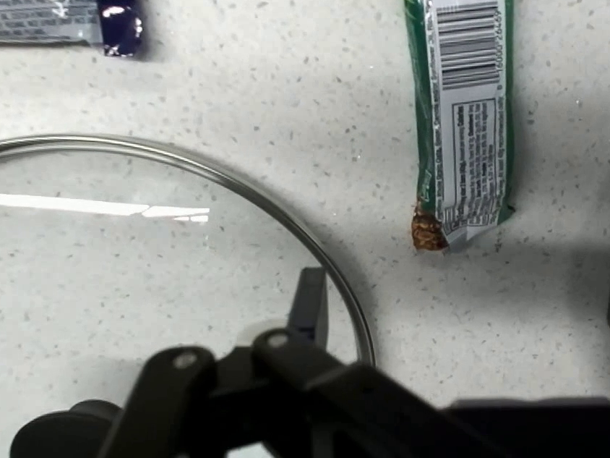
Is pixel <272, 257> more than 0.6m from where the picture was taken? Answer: No
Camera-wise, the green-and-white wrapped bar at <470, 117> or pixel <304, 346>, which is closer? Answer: Should be pixel <304, 346>.
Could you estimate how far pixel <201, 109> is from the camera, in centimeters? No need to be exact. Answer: About 25cm.
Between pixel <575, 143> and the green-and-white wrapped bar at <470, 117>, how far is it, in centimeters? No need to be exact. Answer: Around 7cm.
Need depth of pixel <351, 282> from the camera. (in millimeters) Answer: It's 283mm away.
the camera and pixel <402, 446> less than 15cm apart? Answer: Yes
